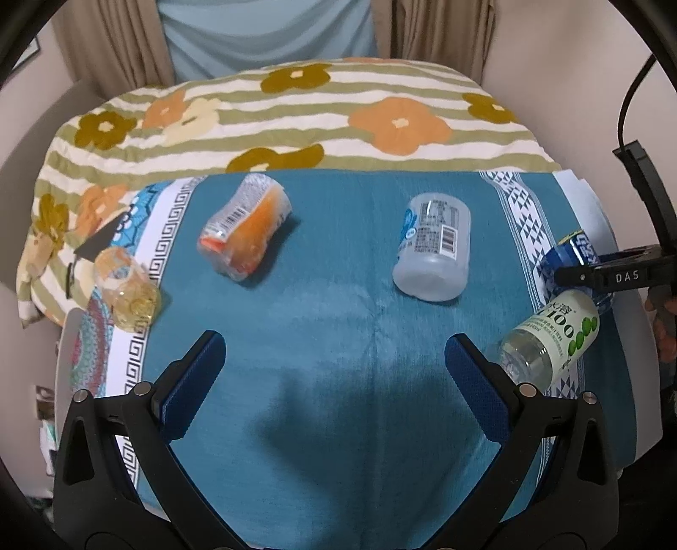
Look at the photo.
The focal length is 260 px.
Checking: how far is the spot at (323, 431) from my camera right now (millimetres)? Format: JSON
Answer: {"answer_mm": 170}
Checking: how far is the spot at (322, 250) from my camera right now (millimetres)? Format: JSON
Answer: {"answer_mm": 246}
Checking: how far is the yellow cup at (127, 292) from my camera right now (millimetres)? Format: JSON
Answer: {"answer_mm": 182}
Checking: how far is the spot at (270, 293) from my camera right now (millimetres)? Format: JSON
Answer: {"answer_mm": 228}
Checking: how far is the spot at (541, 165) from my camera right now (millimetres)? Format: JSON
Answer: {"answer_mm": 485}
